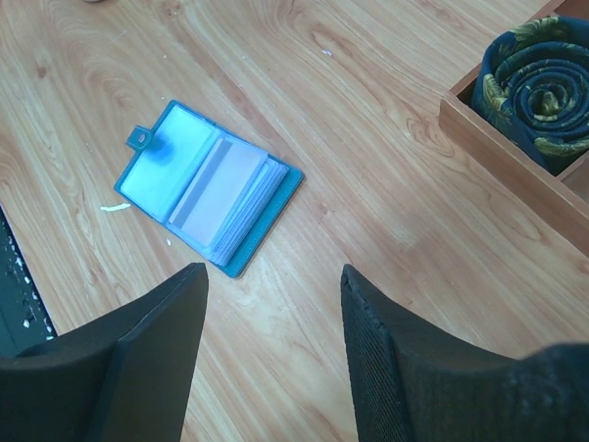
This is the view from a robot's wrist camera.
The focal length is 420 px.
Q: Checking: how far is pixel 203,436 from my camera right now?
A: 32.3cm from the camera.
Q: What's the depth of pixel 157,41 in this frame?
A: Maybe 43.3cm.
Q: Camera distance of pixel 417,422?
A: 6.0cm.
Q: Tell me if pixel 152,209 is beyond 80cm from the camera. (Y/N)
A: N
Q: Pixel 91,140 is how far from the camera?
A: Depth: 42.6cm.
